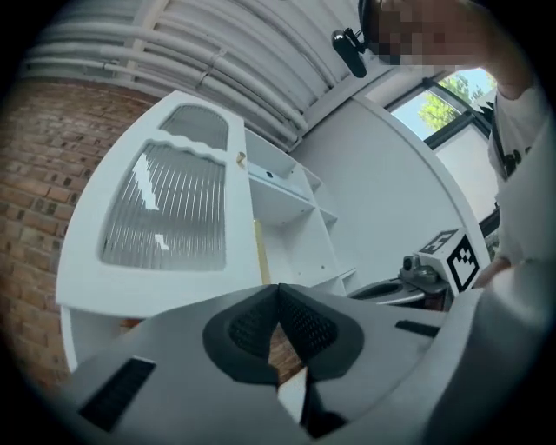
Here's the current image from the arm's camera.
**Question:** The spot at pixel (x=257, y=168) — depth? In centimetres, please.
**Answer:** 43.9 cm

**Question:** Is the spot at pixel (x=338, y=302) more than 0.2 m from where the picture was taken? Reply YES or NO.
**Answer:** NO

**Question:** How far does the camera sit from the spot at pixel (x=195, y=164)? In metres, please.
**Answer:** 0.256 m

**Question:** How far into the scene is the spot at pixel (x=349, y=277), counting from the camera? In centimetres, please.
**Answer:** 75.0 cm

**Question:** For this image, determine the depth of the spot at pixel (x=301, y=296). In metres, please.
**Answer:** 0.089 m

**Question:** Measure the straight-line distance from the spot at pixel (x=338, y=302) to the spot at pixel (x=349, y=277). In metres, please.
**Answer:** 0.859 m

